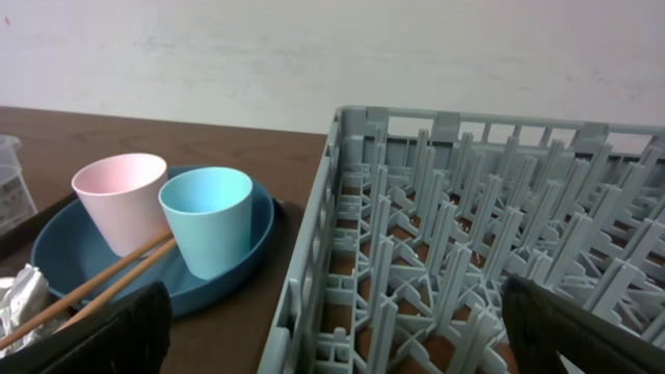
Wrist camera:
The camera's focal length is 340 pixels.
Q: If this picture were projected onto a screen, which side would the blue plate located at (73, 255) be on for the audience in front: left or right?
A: Left
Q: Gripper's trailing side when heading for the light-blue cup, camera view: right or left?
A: Right
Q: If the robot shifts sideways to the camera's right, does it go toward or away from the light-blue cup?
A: Away from
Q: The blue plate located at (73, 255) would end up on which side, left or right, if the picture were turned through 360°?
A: Left
